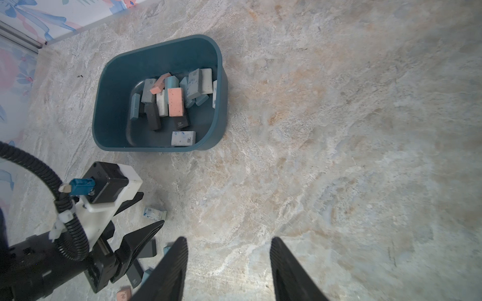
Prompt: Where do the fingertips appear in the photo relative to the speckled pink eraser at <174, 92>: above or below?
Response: below

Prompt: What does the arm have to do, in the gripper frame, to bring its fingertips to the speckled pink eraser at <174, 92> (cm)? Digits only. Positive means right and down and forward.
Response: (-9.5, -4.2, 23.2)

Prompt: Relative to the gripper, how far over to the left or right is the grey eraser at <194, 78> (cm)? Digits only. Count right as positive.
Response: -6.1

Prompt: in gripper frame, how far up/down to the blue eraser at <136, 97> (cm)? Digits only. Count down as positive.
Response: -2.8

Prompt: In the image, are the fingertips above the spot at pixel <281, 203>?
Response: no

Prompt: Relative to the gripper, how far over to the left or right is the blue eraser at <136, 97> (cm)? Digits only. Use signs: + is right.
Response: -18.0

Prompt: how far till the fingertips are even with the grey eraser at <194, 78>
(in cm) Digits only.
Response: 23.6

